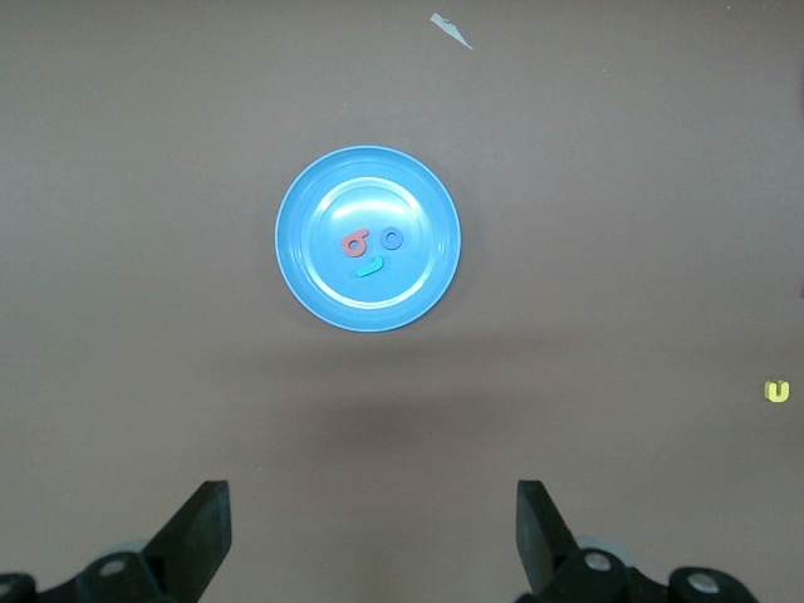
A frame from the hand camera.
Depth-wise, along the approach, the blue plate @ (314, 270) lies in front of the fingers by 15.0 in.
The lateral move that lines the hand up with the blue plate is 3.6 in left.
In the gripper's camera frame, the direction toward the blue plate is up.
